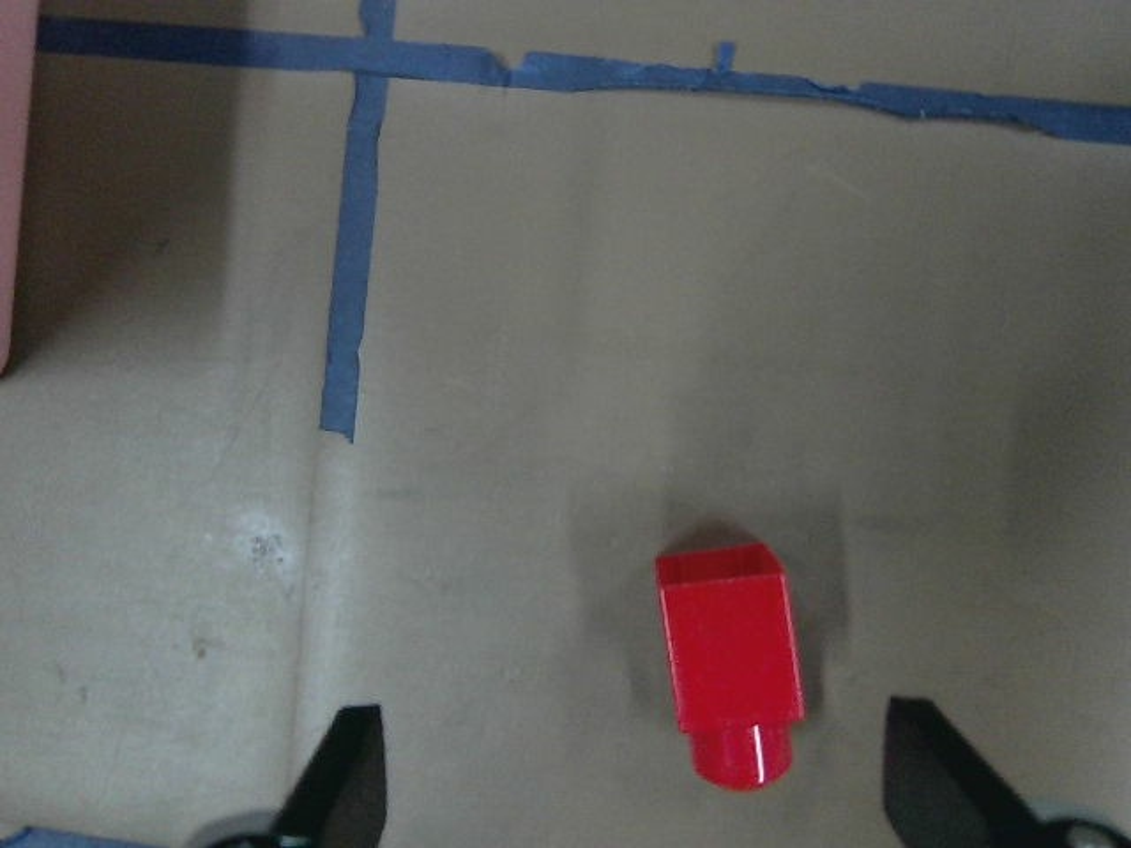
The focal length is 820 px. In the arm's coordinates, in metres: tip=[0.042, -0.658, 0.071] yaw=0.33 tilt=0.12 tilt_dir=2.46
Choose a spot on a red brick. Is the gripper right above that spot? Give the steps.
Red brick: pixel (728, 663)
Going straight down, the gripper lands at: (629, 626)
Error right in the image ≈ 0.024 m
Error up in the image ≈ -0.001 m
Image right, in the arm's axes = (cos(yaw), sin(yaw)) = (cos(0.33), sin(0.33)) = (0.946, 0.324)
Image up, in the arm's axes = (-sin(yaw), cos(yaw)) = (-0.324, 0.946)
Move = error right × image right + error up × image up = 0.024 × (0.946, 0.324) + (-0.001) × (-0.324, 0.946) = (0.023, 0.007) m
Target = tip + move = (0.042, -0.658) + (0.023, 0.007) = (0.065, -0.651) m
Length of the move = √(0.023² + 0.007²) = 0.024 m
Lined up (within 0.02 m)? 0.024 ≥ 0.02, so no
